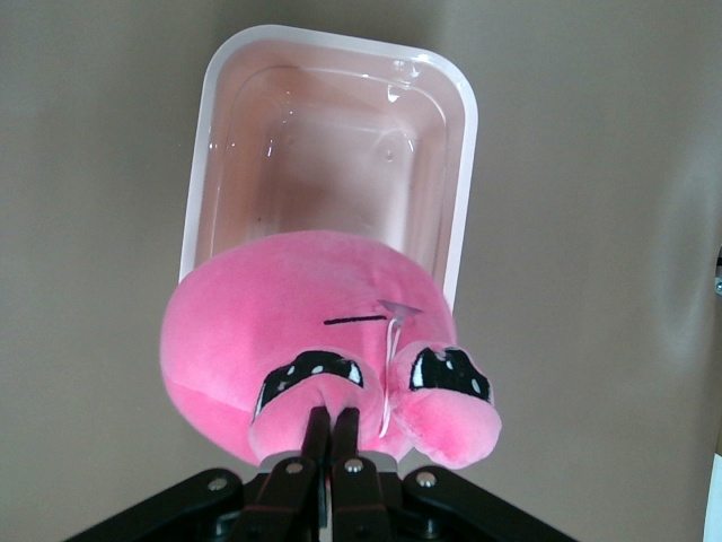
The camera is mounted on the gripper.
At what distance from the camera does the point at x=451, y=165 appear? Looks like 40.4 centimetres.
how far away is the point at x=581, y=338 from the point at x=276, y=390 Around 49.2 centimetres, point to point.
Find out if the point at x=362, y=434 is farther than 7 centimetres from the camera Yep.
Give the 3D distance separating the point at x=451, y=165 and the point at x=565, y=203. Estimated: 21.1 centimetres.
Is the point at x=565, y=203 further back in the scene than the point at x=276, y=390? Yep.
